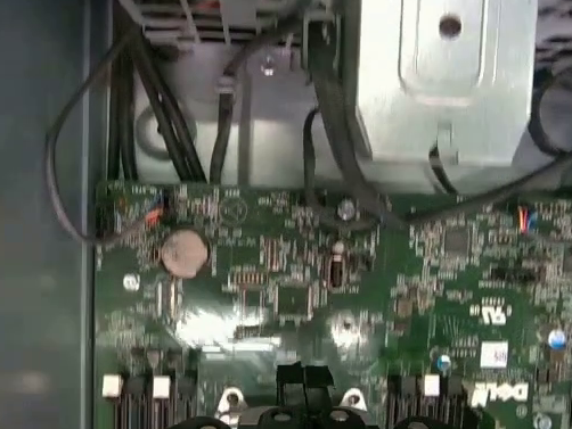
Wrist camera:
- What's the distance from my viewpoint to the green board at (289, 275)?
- 20.7 centimeters
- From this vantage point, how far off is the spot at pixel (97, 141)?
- 20.1 centimeters
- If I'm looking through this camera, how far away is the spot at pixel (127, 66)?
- 20.7 centimeters
